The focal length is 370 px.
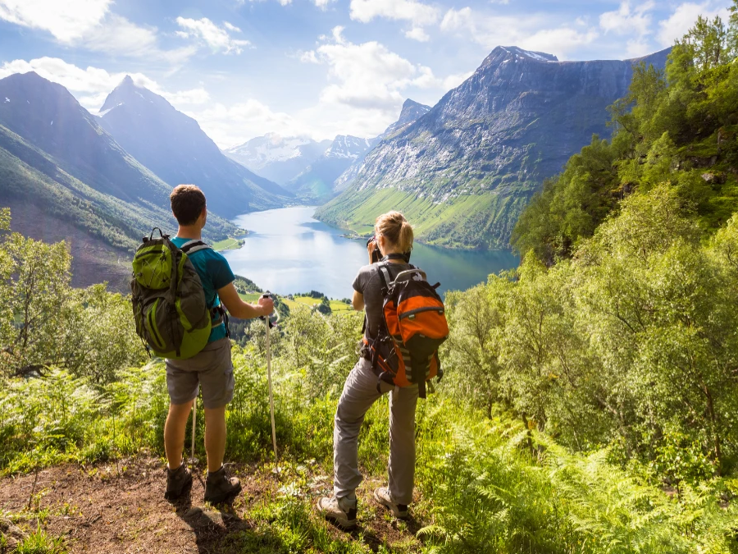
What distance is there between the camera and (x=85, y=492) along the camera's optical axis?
4044mm

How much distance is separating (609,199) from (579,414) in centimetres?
3854

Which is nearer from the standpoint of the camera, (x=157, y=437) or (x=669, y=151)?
(x=157, y=437)

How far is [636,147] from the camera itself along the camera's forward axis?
51.8 meters

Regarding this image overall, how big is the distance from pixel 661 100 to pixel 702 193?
17.7 metres

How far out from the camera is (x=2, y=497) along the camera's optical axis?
3801 mm

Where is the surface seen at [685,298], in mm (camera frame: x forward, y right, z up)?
(18397, 15283, -1036)

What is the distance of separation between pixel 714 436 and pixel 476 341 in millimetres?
17616

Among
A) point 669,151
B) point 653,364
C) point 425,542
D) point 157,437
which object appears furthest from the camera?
point 669,151

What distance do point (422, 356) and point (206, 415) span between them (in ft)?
7.47

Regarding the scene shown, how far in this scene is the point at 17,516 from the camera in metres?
3.38

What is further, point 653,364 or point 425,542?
point 653,364

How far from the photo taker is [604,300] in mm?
20965

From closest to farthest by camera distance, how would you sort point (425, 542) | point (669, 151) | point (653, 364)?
point (425, 542) < point (653, 364) < point (669, 151)

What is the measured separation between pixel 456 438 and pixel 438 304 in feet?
5.87

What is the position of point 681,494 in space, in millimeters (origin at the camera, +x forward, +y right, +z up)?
(12449, 10210, -7124)

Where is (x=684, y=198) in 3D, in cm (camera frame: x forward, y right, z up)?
(3679, 3049, 762)

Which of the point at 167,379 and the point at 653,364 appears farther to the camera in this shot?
the point at 653,364

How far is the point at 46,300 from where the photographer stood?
2445 cm

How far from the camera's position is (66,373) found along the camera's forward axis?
19.3 feet

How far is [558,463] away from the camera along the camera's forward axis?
15.6 ft

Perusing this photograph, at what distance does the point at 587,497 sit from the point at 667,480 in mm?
19098

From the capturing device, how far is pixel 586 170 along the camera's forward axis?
191 ft
